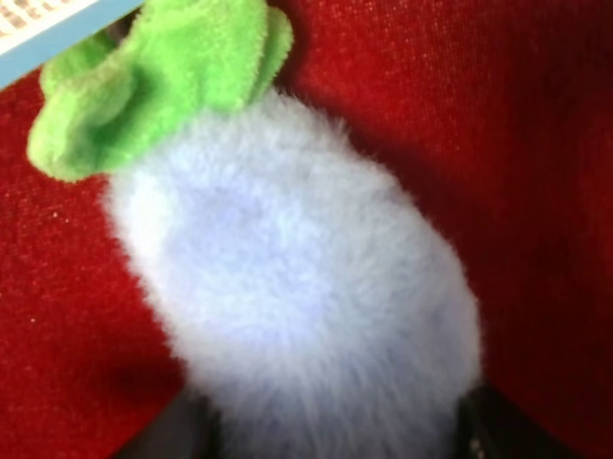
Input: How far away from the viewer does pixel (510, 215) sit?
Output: 14.3 centimetres
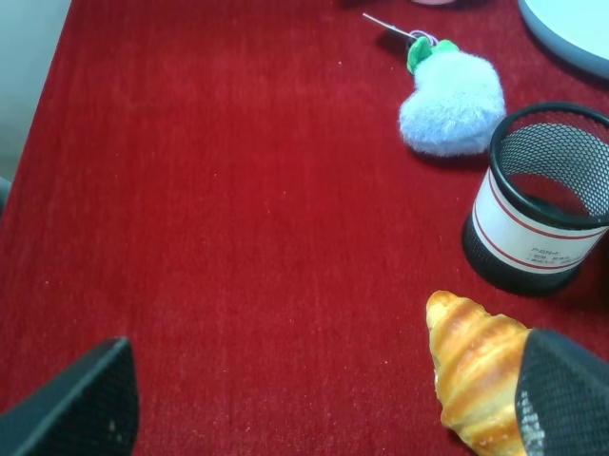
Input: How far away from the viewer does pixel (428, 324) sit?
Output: 37.2 centimetres
